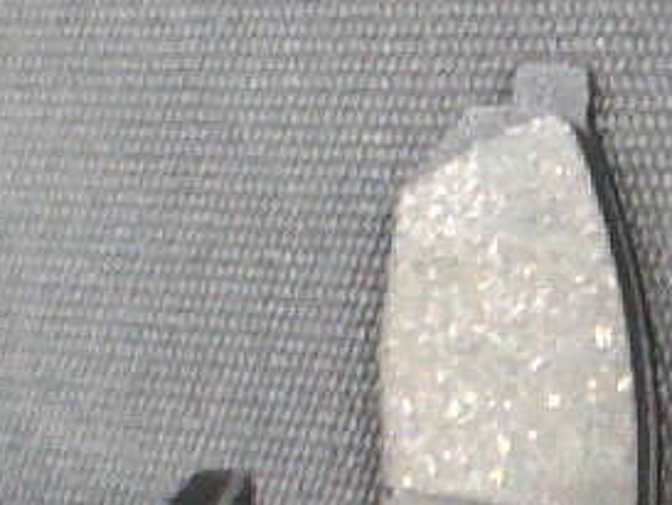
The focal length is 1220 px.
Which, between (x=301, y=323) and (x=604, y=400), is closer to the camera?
(x=604, y=400)

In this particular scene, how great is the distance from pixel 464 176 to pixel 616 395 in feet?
0.102

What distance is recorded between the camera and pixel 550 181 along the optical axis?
5.44 inches

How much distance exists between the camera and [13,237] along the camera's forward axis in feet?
0.626

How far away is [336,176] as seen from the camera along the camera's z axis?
6.70 inches

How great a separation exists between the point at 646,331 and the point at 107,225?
85 millimetres

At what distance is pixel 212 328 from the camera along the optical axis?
0.177m

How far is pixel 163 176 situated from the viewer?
7.12 inches

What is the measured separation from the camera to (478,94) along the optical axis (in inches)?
6.38

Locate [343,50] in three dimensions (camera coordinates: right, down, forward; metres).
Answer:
(0.001, -0.028, 0.170)

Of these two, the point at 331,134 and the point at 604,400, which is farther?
the point at 331,134

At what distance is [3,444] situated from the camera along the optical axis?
7.53 inches

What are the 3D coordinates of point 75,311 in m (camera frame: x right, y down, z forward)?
(-0.039, 0.009, 0.187)

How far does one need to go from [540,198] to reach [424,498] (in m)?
0.038

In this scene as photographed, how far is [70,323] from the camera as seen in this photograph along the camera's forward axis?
0.187 meters

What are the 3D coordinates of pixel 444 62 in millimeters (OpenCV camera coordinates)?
(15, -26, 164)

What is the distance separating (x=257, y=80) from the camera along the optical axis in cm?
17.5

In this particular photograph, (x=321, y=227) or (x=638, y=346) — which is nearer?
(x=638, y=346)

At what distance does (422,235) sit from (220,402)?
4.9 cm

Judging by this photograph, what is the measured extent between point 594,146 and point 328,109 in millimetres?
43

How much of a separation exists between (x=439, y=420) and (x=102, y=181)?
0.070m
